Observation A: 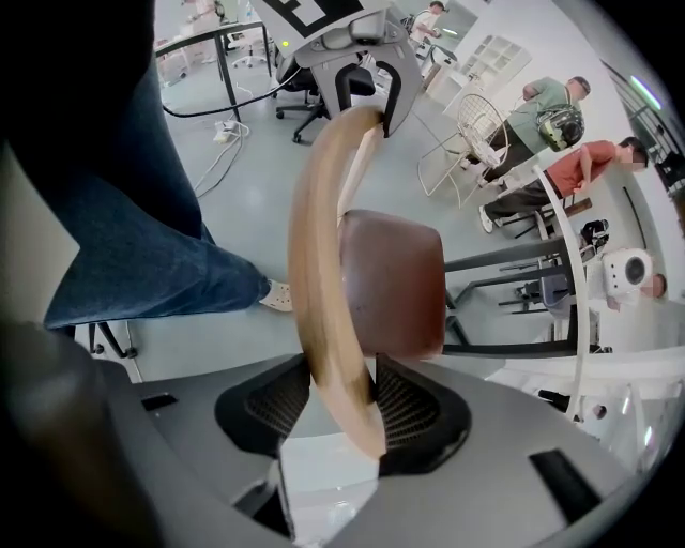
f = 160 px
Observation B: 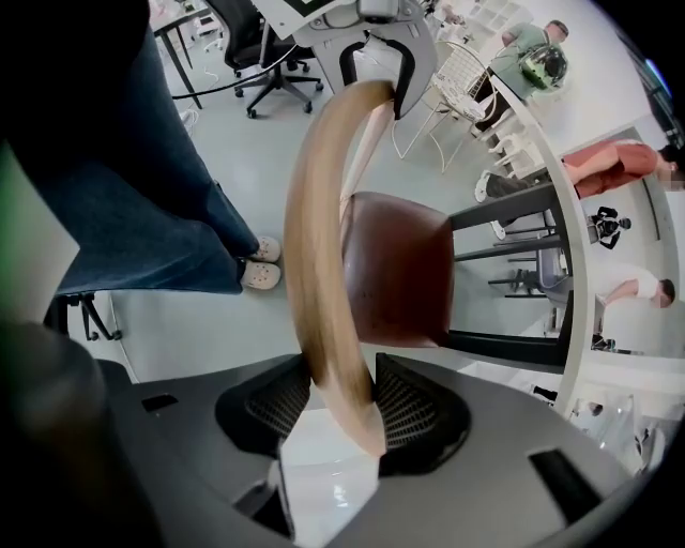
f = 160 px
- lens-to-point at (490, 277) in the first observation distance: 111 cm
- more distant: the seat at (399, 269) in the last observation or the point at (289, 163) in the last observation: the point at (289, 163) in the last observation
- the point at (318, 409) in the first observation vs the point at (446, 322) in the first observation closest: the point at (318, 409) in the first observation
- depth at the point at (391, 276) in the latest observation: 35 cm
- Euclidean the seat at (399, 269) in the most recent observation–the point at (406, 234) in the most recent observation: 9 cm
